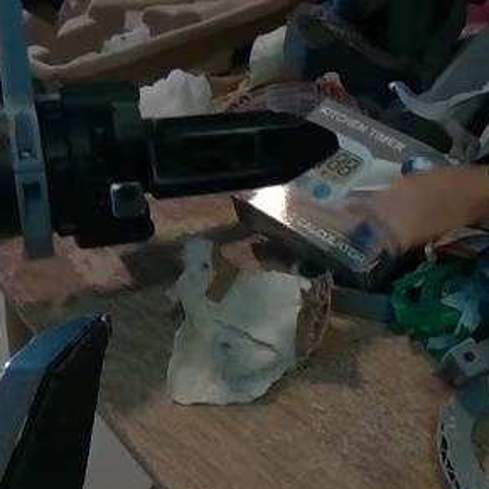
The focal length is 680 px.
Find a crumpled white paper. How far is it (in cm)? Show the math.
Location: (240, 327)
Opposite edges: (183, 318), (312, 353)
Size in pixels = √((312 - 183)² + (353 - 318)²) = 134 px
Physical size ≈ 5.2 cm
Distance from the camera = focal length · physical size / size in pixels = 680 · 5.2 / 134 = 26.4 cm
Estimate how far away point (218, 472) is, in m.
0.21
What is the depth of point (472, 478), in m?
0.19
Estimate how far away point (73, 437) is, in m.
0.09
